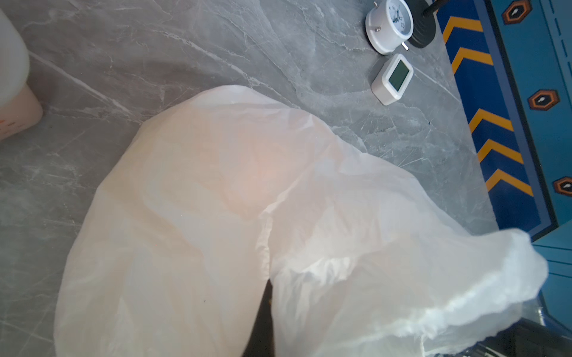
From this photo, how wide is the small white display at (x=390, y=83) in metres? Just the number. 0.060
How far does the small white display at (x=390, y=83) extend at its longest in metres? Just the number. 0.095
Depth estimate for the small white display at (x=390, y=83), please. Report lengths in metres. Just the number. 0.373
